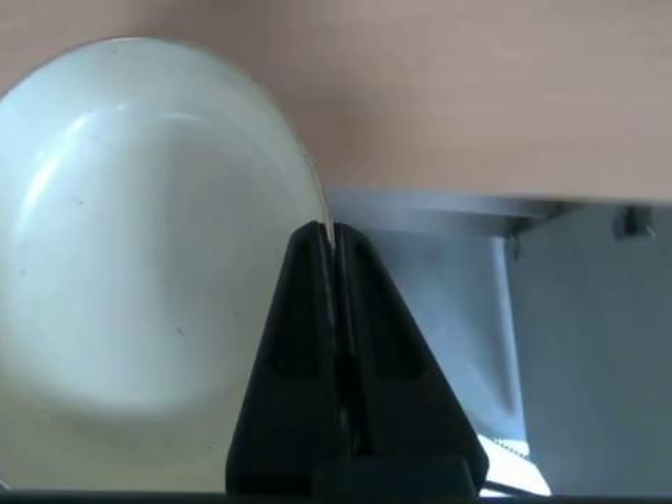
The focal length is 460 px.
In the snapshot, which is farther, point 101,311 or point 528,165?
point 528,165

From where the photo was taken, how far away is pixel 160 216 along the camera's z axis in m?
0.18

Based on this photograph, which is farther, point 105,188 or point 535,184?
point 535,184

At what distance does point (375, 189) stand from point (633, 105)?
14.2 centimetres

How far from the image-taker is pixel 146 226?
177 millimetres

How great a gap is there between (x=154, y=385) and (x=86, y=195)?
0.266 feet

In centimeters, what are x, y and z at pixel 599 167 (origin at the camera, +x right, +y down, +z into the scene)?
(14.0, -4.5, 25.7)

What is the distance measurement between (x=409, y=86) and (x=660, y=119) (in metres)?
0.13

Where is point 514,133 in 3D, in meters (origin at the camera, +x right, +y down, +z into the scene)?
(0.099, -0.066, 0.266)

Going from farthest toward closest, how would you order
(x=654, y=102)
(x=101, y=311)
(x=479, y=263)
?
(x=479, y=263)
(x=654, y=102)
(x=101, y=311)

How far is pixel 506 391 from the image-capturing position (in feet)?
3.19

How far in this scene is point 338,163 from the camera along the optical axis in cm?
28.0

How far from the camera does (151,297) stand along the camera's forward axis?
6.91 inches

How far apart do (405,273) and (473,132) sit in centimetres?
74.8

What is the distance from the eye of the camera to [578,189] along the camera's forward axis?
0.26 metres

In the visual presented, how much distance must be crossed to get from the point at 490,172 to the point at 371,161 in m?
0.07

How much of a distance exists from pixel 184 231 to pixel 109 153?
0.04 metres

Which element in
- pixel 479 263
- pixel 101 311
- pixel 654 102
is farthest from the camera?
pixel 479 263

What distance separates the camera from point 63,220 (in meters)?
0.18

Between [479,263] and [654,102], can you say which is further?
[479,263]

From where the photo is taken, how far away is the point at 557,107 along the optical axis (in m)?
0.26

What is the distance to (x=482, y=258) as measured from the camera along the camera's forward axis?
0.97 m

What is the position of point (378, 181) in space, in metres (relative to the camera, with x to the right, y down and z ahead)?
(0.025, -0.042, 0.275)
